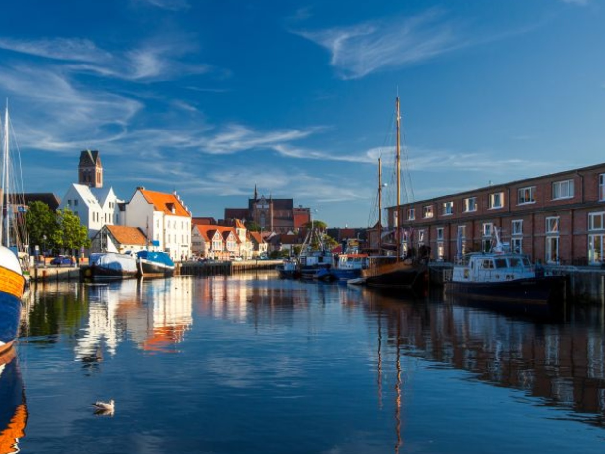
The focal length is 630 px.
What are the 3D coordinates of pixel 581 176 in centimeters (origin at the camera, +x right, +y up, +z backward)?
(2170, 390, -4972)

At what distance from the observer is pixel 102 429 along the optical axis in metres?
13.4

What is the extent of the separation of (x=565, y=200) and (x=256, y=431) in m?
45.2

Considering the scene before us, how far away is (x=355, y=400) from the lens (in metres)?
16.3

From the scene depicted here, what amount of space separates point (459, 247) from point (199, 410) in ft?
186

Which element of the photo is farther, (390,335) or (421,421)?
(390,335)

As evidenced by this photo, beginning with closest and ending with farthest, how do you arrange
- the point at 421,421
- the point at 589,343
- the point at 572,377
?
1. the point at 421,421
2. the point at 572,377
3. the point at 589,343

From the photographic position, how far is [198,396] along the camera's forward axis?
54.0ft

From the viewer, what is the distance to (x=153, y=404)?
15550mm

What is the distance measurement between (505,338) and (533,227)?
30.7m

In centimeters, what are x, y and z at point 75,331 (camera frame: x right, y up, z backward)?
(-1066, -492, -2952)

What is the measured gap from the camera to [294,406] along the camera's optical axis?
51.0 ft

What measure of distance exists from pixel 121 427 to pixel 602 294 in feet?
122

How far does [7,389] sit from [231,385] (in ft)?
20.0

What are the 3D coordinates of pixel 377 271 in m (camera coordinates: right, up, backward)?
(7.89, -4.71, -66.63)

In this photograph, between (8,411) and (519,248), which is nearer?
(8,411)

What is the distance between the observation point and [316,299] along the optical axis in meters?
53.1

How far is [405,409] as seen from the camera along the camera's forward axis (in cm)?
1536

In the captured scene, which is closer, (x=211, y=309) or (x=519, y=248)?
(x=211, y=309)

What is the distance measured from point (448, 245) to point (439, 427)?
200 feet

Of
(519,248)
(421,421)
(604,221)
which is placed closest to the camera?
(421,421)

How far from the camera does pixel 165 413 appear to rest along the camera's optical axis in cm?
1477

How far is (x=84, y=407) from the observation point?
49.8ft
